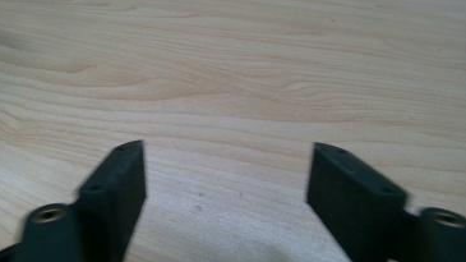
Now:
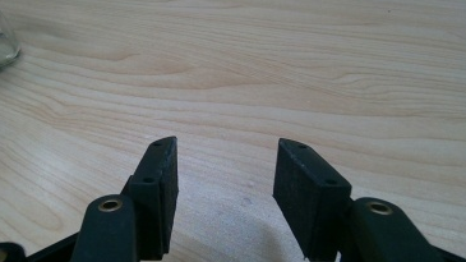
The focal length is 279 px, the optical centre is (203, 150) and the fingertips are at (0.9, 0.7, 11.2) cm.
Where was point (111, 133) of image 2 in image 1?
[68, 147]
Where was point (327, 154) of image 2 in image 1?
[273, 159]
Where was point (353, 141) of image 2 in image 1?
[296, 146]
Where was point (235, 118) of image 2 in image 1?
[189, 128]
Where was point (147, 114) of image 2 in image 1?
[104, 127]
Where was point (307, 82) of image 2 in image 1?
[257, 91]
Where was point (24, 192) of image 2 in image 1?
out of view
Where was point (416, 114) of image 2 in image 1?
[352, 119]
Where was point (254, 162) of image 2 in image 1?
[206, 171]
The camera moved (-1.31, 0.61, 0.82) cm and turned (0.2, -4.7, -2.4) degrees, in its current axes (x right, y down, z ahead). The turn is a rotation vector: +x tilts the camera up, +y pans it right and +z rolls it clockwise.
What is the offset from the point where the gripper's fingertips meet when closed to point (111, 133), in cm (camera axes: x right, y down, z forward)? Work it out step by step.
Match in image 1: (68, 147)
Lens distortion: small
Corrected for the turn = (68, 147) rotated by (-0.2, 4.7, 2.4) degrees = (95, 143)
Disparity in x = 95 - 111 = -16 px
Pixels from centre = 95 - 203 = -108 px
Depth = (focal length * move right - pixels from centre * move ahead) / disparity = (279 * (-1.31) - (-108) * 0.82) / (-16) = (-365.49 - (-88.56)) / (-16) = -276.93 / (-16) = 17.3 cm
Right of the camera = (x - centre x) * depth / focal length = (111 - 203) * 17.3 / 279 = -5.7 cm
Down from the camera = (y - centre y) * depth / focal length = (133 - 150) * 17.3 / 279 = -1.1 cm
From the fingertips = (right, down, depth) - fingertips = (-5.7, -1.1, 17.3) - (0.9, 0.7, 11.2) = (-6.6, -1.8, 6.1) cm
Between the fingers? no
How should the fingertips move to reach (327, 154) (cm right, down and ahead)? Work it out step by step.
Match in image 1: (273, 159)
Lens distortion: small
Corrected for the turn = (273, 159) rotated by (-0.2, 4.7, 2.4) degrees = (297, 164)
Disparity in x = 297 - 327 = -30 px
Pixels from centre = 297 - 203 = 94 px
Depth = (focal length * move right - pixels from centre * move ahead) / disparity = (279 * (-1.31) - 94 * 0.82) / (-30) = (-365.49 - 77.08) / (-30) = -442.57 / (-30) = 14.8 cm
Right of the camera = (x - centre x) * depth / focal length = (327 - 203) * 14.8 / 279 = 6.6 cm
Down from the camera = (y - centre y) * depth / focal length = (154 - 150) * 14.8 / 279 = 0.2 cm
From the fingertips = (right, down, depth) - fingertips = (6.6, 0.2, 14.8) - (0.9, 0.7, 11.2) = (5.7, -0.5, 3.6) cm
Between the fingers? no
